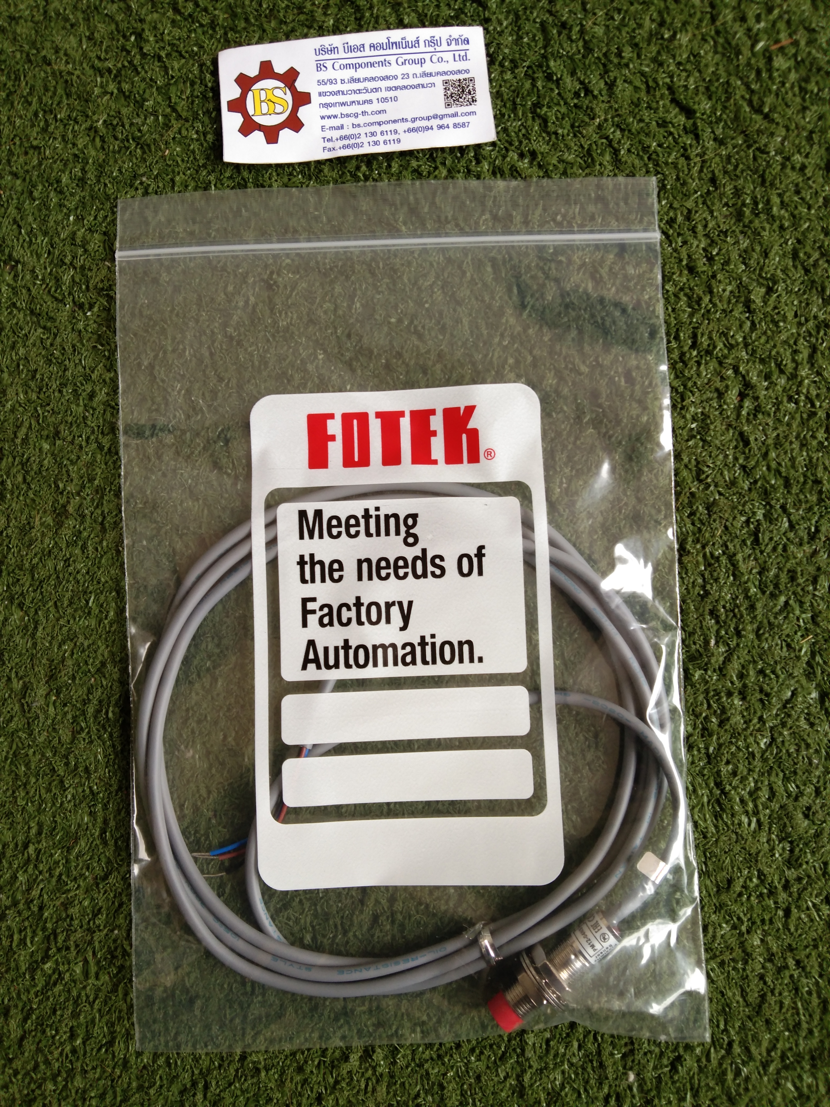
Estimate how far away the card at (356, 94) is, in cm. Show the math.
Edge pixels: (220, 108), (488, 81)
Physical size ≈ 8.5 cm
Size in pixels = √((488 - 220)² + (108 - 81)²) = 269 px
Focal length ≈ 960 px
Distance from the camera = focal length × physical size / size in pixels = 960 × 8.5 / 269 = 30.3 cm
